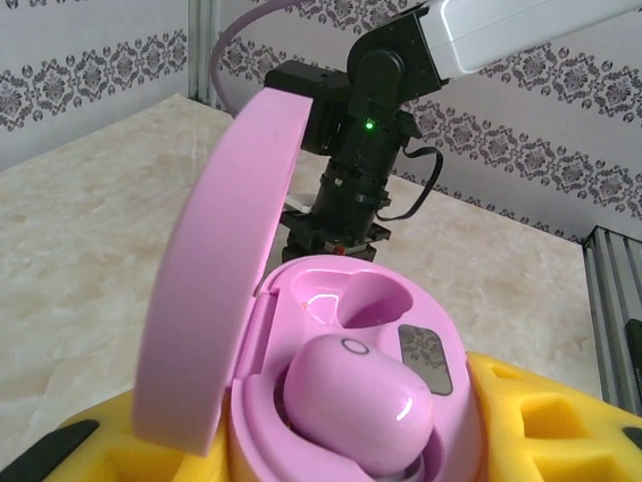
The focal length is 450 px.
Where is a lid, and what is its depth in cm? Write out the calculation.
Location: (221, 241)
Endpoints: (166, 251), (259, 278)
Size in the image = √((259 - 166)² + (278 - 251)²) = 97 px
Actual size ≈ 1.1 cm
Depth = focal length · actual size / size in the image = 450 · 1.1 / 97 = 5.1 cm
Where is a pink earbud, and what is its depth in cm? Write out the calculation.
Location: (355, 400)
Endpoints: (291, 363), (426, 442)
Size in the image = √((426 - 291)² + (442 - 363)²) = 156 px
Actual size ≈ 2.2 cm
Depth = focal length · actual size / size in the image = 450 · 2.2 / 156 = 6.3 cm
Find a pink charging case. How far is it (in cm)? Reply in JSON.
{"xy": [223, 334], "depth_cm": 5.4}
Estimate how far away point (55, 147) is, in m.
0.592
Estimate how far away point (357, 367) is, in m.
0.063
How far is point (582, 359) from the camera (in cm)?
47.5
